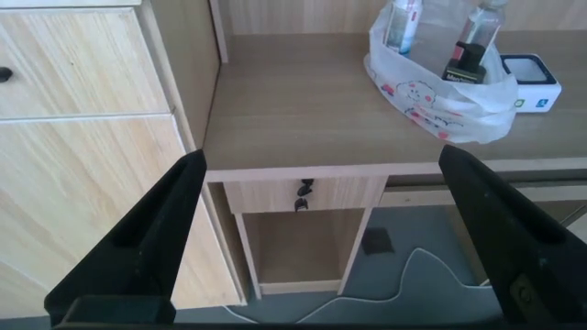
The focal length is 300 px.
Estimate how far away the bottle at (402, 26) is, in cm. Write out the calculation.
Real span ≈ 4.9 cm
Opposite edges: (388, 24), (415, 28)
Span in the image = √((415 - 388)² + (28 - 24)²) = 27 px
Depth = focal length · real span / span in the image = 300 · 4.9 / 27 = 54.4 cm
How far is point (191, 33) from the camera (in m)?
0.443
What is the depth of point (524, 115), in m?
0.566
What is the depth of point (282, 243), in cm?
99.0
